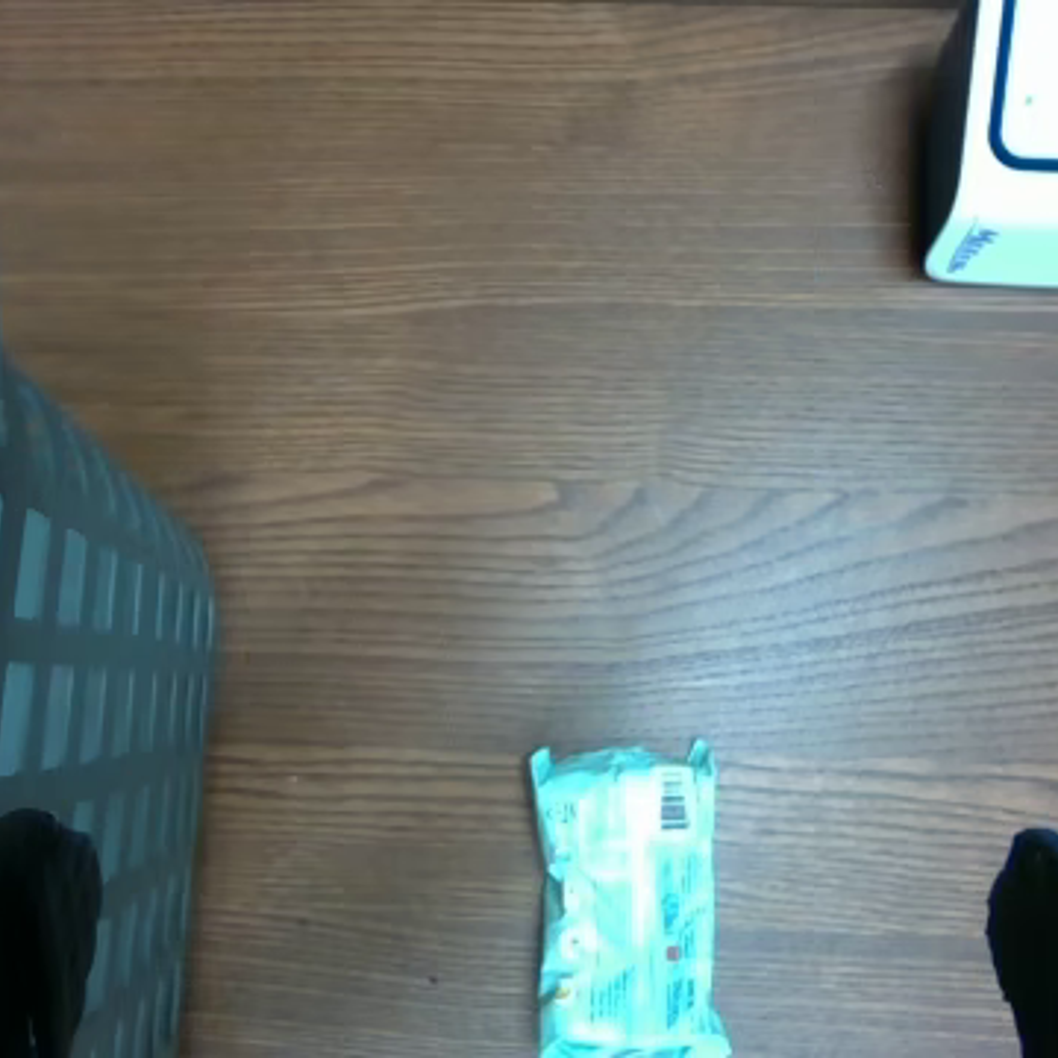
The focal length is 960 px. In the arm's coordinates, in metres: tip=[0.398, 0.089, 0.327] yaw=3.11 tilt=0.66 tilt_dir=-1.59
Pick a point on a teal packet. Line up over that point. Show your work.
Teal packet: pixel (621, 797)
Spot straight below the gripper: (538, 761)
Gap right in the picture ≈ 0.034 m
Gap up in the picture ≈ -0.014 m
Picture right, in the arm's axes = (cos(yaw), sin(yaw)) = (cos(3.11), sin(3.11)) = (-1.000, 0.032)
Picture up, in the arm's axes = (-sin(yaw), cos(yaw)) = (-0.032, -1.000)
Move = gap right × picture right + gap up × picture up = 0.034 × (-1.000, 0.032) + (-0.014) × (-0.032, -1.000) = (-0.034, 0.015) m
New position = tip + move = (0.398, 0.089) + (-0.034, 0.015) = (0.364, 0.104) m
Length of the move = √((-0.034)² + 0.015²) = 0.037 m
Lined up to begin with (within 0.02 m)? 0.037 ≥ 0.02, so no
